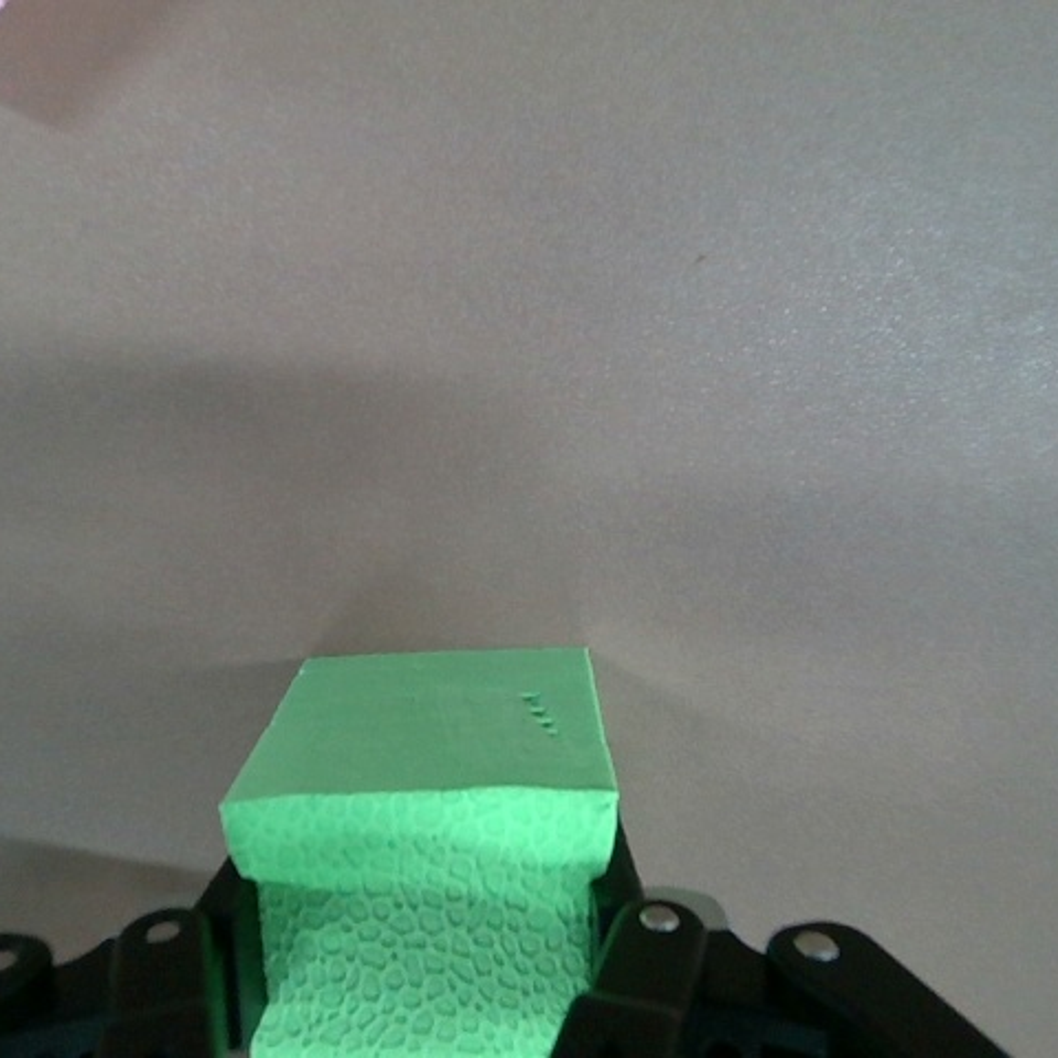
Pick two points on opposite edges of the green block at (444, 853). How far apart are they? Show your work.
Physical size ≈ 5.4 cm
Edge pixels: (235, 858), (610, 850)
Apparent size = √((610 - 235)² + (858 - 850)²) = 375 px
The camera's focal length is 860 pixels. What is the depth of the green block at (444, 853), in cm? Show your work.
Distance from the camera = focal length · physical size / apparent size = 860 · 5.4 / 375 = 12.4 cm
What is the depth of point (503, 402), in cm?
17.2
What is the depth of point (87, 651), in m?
0.185
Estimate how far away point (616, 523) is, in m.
0.176
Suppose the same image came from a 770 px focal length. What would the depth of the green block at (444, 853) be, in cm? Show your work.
Distance from the camera = focal length · physical size / apparent size = 770 · 5.4 / 375 = 11.1 cm
